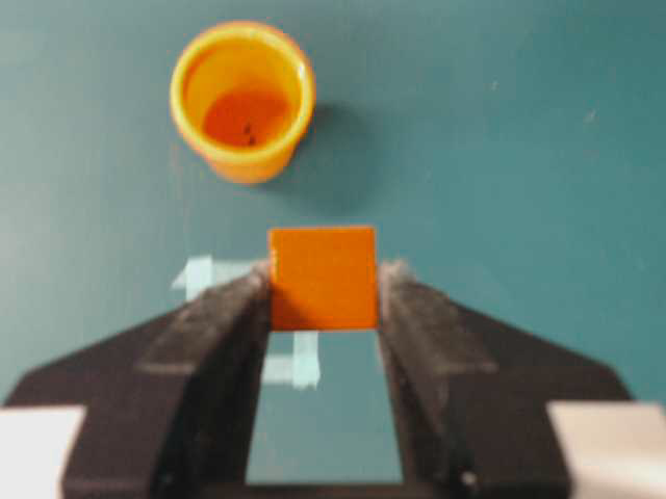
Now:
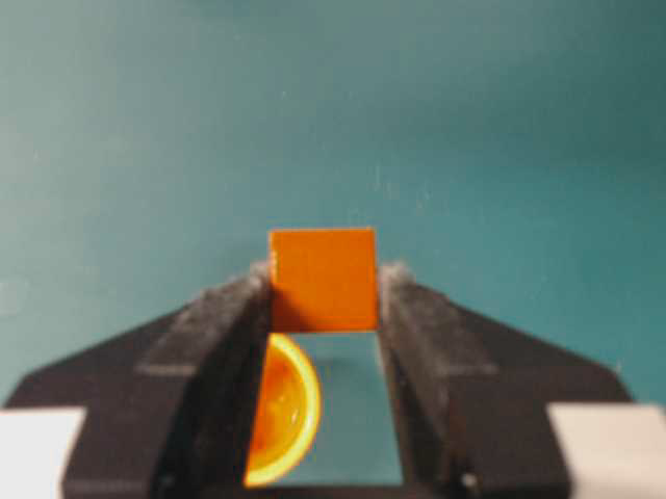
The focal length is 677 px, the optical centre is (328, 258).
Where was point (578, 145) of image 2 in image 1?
out of view
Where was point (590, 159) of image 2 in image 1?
out of view
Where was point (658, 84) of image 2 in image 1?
out of view
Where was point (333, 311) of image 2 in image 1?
moved
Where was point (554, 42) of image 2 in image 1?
out of view
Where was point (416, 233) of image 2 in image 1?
out of view
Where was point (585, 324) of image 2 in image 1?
[557, 78]
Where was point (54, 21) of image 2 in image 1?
out of view
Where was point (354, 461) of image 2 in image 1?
[345, 193]
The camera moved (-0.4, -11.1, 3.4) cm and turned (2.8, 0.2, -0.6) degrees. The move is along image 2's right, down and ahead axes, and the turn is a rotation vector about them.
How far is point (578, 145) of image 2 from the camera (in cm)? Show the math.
Match in image 1: out of view, so can't triangulate
Depth by eye ≈ 35.5 cm
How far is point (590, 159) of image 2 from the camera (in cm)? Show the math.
Match in image 1: out of view, so can't triangulate
Depth by eye ≈ 35.4 cm
